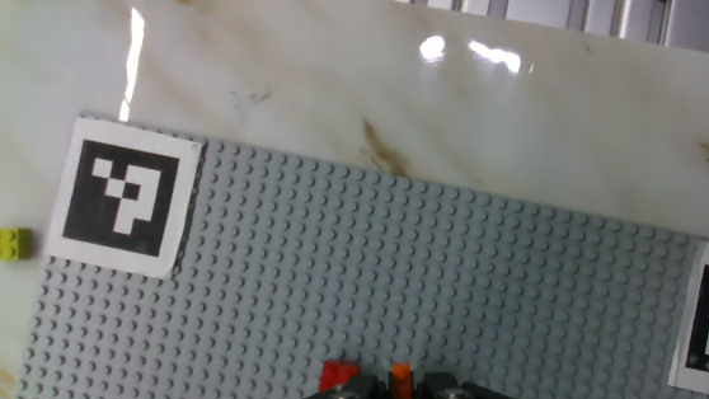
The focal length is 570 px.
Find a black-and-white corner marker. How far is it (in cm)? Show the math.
Location: (131, 165)
Edge pixels: (108, 266), (139, 129)
Apparent span = √((139 − 108)² + (266 − 129)²) = 140 px
True span ≈ 7.0 cm
Depth = focal length × true span / apparent span = 570 × 7.0 / 140 = 28.5 cm
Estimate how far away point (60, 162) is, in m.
0.291
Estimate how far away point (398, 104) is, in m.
0.287
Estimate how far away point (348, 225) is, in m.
0.284
